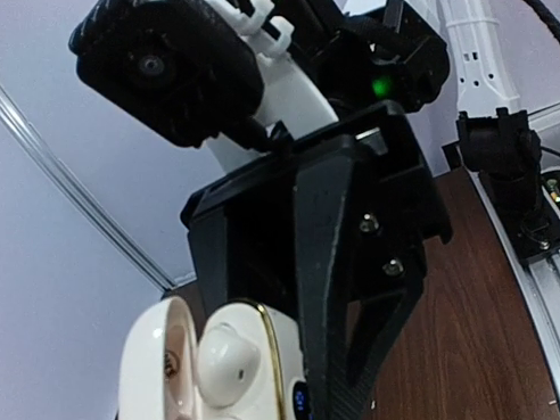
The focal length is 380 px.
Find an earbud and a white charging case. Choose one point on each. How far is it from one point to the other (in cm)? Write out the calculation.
Earbud: pixel (228, 361), depth ≈ 7.4 cm
White charging case: pixel (164, 414), depth ≈ 6.6 cm
Offset across the image ≈ 1.5 cm
Depth offset = 7.4 - 6.6 = 0.8 cm
Total distance = √(offset across the image² + depth offset²) = √(1.5² + 0.8²) = 1.7 cm
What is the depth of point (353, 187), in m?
0.109
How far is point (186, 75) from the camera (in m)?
0.090
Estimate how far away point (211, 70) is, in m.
0.090
